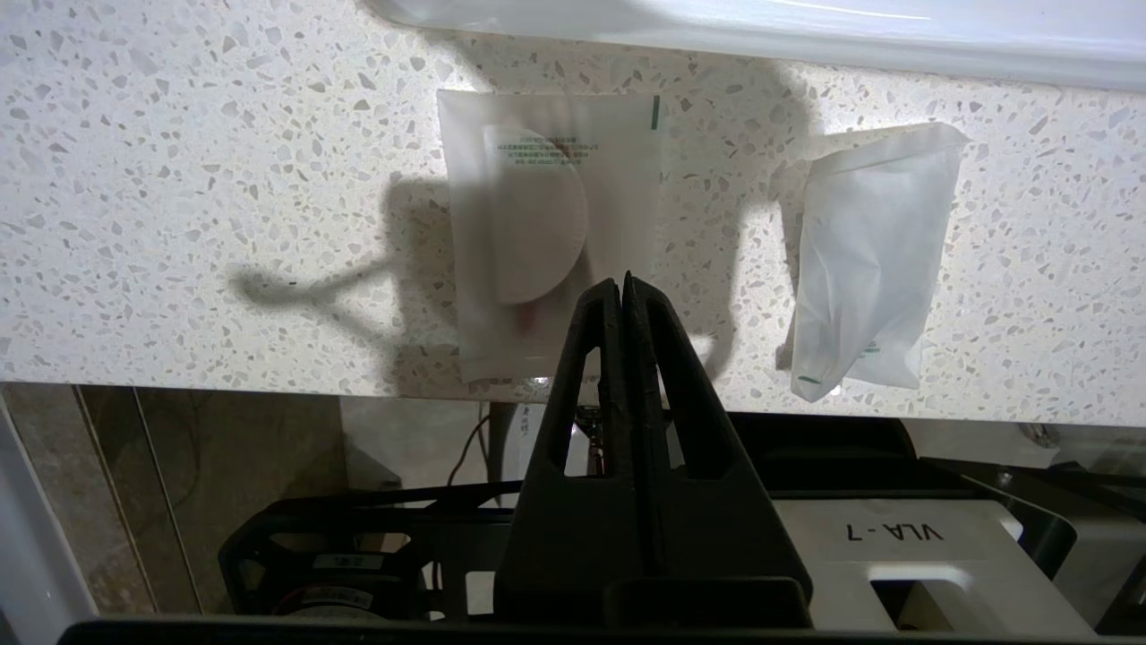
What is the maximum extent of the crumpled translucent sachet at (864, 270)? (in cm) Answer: 8.2
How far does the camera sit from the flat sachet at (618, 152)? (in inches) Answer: 6.9
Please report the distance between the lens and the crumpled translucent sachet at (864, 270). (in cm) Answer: 17.9
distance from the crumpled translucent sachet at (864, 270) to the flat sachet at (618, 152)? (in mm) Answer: 83
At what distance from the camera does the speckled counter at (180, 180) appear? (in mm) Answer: 182
